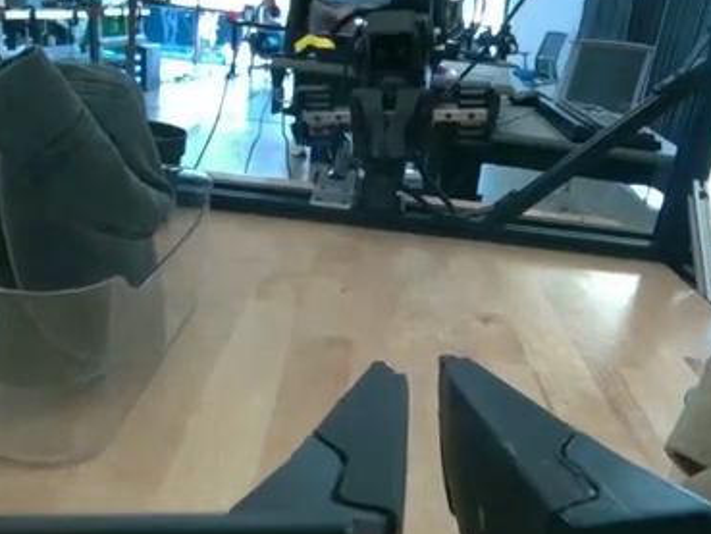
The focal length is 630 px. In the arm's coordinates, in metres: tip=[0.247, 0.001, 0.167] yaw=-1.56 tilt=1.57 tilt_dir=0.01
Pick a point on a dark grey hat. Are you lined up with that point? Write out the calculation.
Dark grey hat: at (6, 141)
Spot straight below the gripper: below the picture
Error right in the picture ≈ -0.193 m
Error up in the picture ≈ 0.227 m
Picture right, in the arm's axes = (cos(yaw), sin(yaw)) = (cos(-1.56), sin(-1.56)) = (0.011, -1.000)
Picture up, in the arm's axes = (-sin(yaw), cos(yaw)) = (1.000, 0.011)
Move = error right · picture right + error up · picture up = -0.193 · (0.011, -1.000) + 0.227 · (1.000, 0.011) = (0.225, 0.195) m
Target = tip + move = (0.247, 0.001) + (0.225, 0.195) = (0.472, 0.196) m
Distance to move = √(0.225² + 0.195²) = 0.298 m
Lined up (within 0.02 m)? 0.298 ≥ 0.02, so no
